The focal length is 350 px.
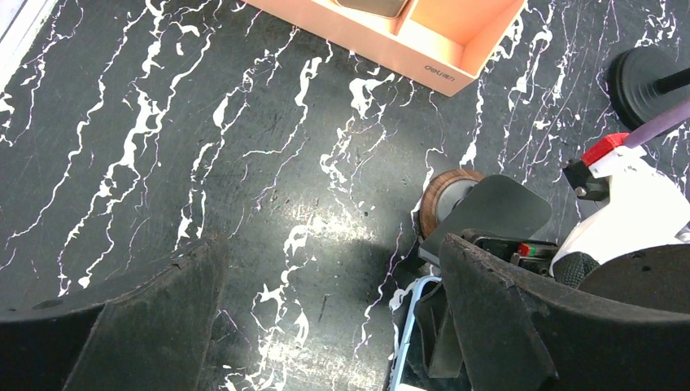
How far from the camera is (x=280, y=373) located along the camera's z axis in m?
0.286

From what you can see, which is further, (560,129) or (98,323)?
(560,129)

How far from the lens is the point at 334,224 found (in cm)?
31.3

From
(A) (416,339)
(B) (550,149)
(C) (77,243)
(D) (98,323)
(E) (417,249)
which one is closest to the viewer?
(D) (98,323)

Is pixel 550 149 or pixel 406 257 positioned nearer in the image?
pixel 406 257

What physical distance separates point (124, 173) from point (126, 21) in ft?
0.423

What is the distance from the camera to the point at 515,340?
8.7cm

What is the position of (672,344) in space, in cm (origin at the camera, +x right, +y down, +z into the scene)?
(4.6, 2.0, 4.8)

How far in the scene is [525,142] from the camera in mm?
377

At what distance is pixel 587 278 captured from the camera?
0.130 meters

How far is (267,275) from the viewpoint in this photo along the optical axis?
294 mm

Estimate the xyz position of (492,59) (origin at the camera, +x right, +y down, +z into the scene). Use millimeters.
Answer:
(168, -151, 380)

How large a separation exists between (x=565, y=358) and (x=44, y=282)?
32.2 cm

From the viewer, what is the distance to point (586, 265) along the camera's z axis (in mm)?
172

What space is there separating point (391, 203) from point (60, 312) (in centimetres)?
28.3

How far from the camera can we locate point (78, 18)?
0.282 meters

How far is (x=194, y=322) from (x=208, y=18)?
11.30 inches

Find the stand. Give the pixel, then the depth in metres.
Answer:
[488, 212], 0.289 metres
